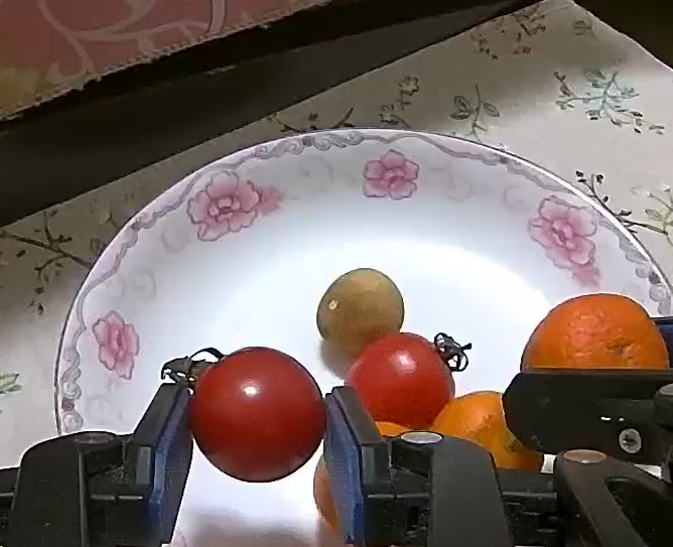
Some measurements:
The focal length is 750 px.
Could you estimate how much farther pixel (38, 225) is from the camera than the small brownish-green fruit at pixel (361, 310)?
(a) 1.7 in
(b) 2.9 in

(a) 1.7 in

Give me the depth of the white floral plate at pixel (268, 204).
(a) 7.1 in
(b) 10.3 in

(b) 10.3 in

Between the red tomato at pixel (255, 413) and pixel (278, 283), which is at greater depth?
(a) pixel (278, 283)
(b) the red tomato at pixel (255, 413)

(a) pixel (278, 283)

